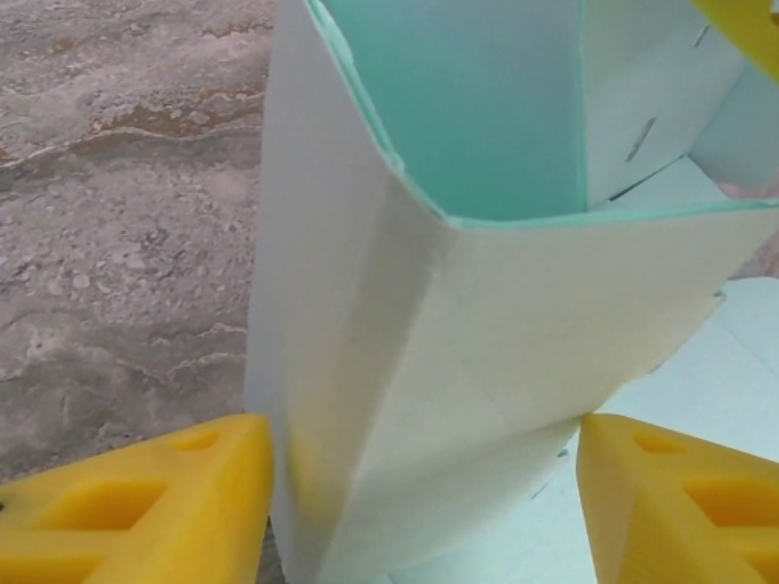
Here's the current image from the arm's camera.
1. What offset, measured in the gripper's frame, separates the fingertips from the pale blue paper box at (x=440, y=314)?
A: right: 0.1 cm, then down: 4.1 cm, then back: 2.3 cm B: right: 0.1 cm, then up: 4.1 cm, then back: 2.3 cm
B: right: 0.1 cm, then up: 4.1 cm, then back: 2.3 cm
